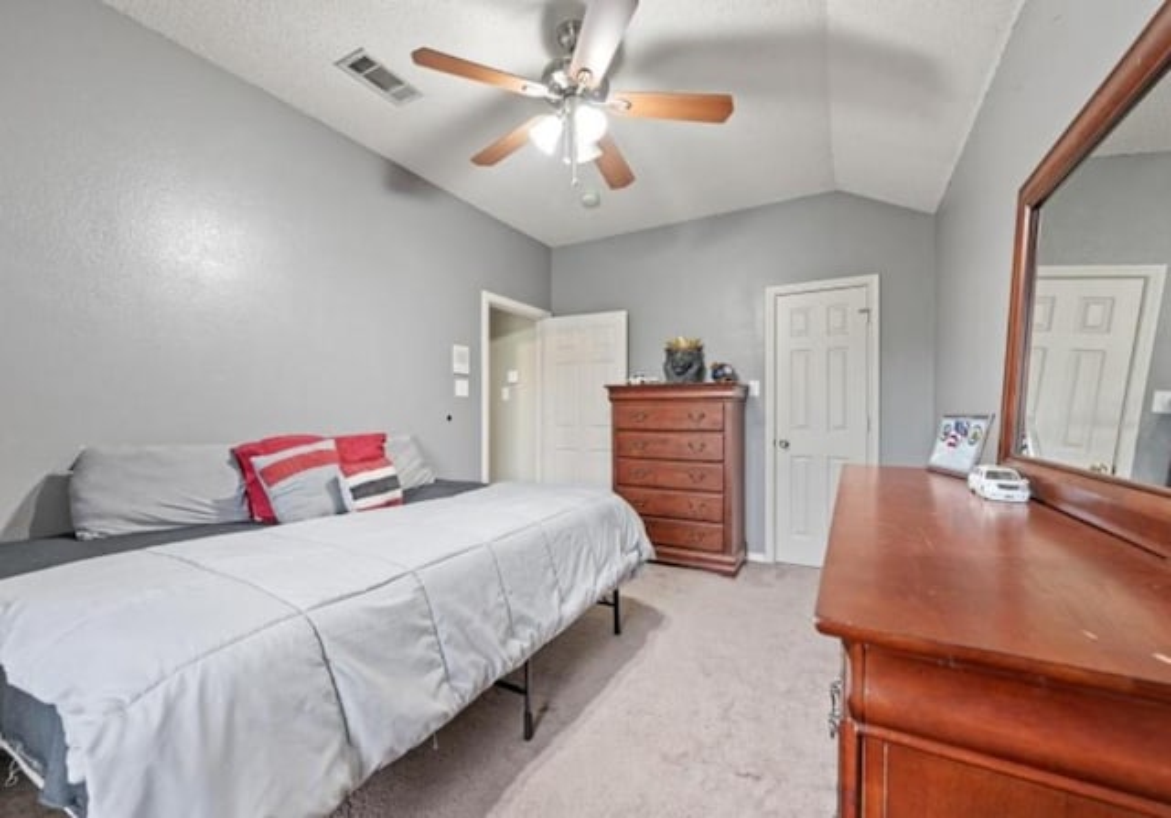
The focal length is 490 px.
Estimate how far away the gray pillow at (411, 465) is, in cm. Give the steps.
Opposite edges: (398, 434), (420, 486)
Actual size ≈ 32.4 cm
Apparent size = √((420 − 398)² + (486 − 434)²) = 56 px
Depth = focal length × actual size ÷ apparent size = 490 × 32.4 ÷ 56 = 283.5 cm
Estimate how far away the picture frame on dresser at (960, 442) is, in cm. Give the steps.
Opposite edges: (968, 414), (951, 474)
Actual size ≈ 22.5 cm
Apparent size = √((968 − 951)² + (474 − 414)²) = 62 px
Depth = focal length × actual size ÷ apparent size = 490 × 22.5 ÷ 62 = 177.8 cm
